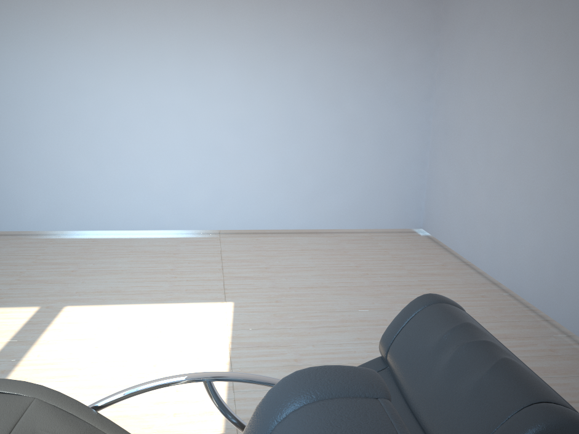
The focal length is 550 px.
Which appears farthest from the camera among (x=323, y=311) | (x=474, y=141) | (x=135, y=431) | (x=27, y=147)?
(x=27, y=147)

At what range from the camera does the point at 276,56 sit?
18.3 ft

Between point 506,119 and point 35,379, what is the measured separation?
12.9ft

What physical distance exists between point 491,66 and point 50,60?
4.12m

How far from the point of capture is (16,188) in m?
5.51

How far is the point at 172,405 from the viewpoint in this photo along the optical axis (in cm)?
280

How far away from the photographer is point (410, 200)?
618 centimetres

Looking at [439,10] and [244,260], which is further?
[439,10]

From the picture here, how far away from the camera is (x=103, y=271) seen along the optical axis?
15.3 feet

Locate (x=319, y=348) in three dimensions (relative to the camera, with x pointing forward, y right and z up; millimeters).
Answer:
(3461, 186, -830)

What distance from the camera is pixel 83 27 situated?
17.2 feet

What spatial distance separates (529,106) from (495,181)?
736 millimetres

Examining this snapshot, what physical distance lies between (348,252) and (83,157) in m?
2.86

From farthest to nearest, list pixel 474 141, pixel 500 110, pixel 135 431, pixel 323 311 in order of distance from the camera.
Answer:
pixel 474 141 > pixel 500 110 > pixel 323 311 > pixel 135 431

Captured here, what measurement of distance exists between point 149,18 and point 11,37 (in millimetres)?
1312

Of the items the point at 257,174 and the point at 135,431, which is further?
the point at 257,174

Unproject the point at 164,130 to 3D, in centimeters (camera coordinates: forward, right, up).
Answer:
(559, -129, 90)

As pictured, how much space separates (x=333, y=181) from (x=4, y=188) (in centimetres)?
341

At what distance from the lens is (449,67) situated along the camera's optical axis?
5.56 m

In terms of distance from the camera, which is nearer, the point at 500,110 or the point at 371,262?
the point at 500,110

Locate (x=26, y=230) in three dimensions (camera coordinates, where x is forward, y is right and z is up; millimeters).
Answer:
(5625, -2731, -137)

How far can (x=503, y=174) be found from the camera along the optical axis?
4.58 m

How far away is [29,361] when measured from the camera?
10.4 ft
